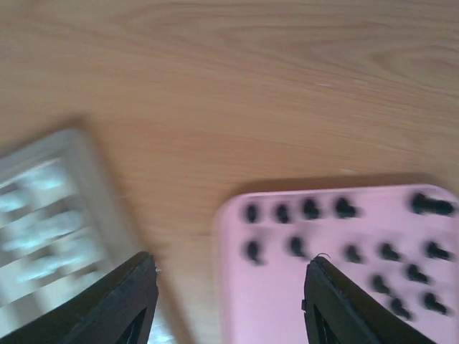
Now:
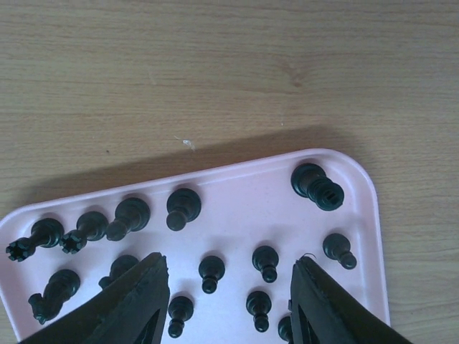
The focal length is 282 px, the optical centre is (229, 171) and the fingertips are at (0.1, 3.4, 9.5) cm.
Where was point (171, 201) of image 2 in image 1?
[332, 205]
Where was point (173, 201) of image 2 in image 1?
[333, 205]
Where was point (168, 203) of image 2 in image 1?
[330, 205]
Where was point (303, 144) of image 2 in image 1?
[419, 180]
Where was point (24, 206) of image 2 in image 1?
[242, 194]
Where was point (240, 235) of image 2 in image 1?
[371, 234]
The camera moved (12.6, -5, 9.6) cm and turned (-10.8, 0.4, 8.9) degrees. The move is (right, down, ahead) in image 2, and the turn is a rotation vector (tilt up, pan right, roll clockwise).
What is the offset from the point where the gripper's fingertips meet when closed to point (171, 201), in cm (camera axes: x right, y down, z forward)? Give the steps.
Same point in image 1: (332, 205)
Lens distortion: small
Corrected for the turn = (332, 205) rotated by (10.8, -0.4, -8.9) degrees = (330, 136)
Shift in x = 330 - 171 = 159 px
Pixels from centre = 330 - 229 = 101 px
Depth = (focal length * move right - pixels from centre * move ahead) / shift = (282 * 12.6 - 101 * 9.6) / 159 = (3553.2 - 969.6) / 159 = 2583.6 / 159 = 16.2 cm
Right of the camera = (x - centre x) * depth / focal length = (171 - 229) * 16.2 / 282 = -3.3 cm
Down from the camera = (y - centre y) * depth / focal length = (201 - 171) * 16.2 / 282 = 1.7 cm
Offset = (right, down, depth) - fingertips = (-3.3, 1.7, 16.2) - (0.1, 3.4, 9.5) = (-3.4, -1.7, 6.7) cm
Is that point where the fingertips would close? no
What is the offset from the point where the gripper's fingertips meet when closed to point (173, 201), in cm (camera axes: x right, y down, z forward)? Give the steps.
Same point in image 1: (333, 205)
Lens distortion: small
Corrected for the turn = (333, 205) rotated by (10.8, -0.4, -8.9) degrees = (331, 136)
Shift in x = 331 - 173 = 158 px
Pixels from centre = 331 - 229 = 102 px
Depth = (focal length * move right - pixels from centre * move ahead) / shift = (282 * 12.6 - 102 * 9.6) / 158 = (3553.2 - 979.2) / 158 = 2574 / 158 = 16.3 cm
Right of the camera = (x - centre x) * depth / focal length = (173 - 229) * 16.3 / 282 = -3.2 cm
Down from the camera = (y - centre y) * depth / focal length = (201 - 171) * 16.3 / 282 = 1.7 cm
Offset = (right, down, depth) - fingertips = (-3.2, 1.7, 16.3) - (0.1, 3.4, 9.5) = (-3.3, -1.7, 6.8) cm
Is that point where the fingertips would close? no
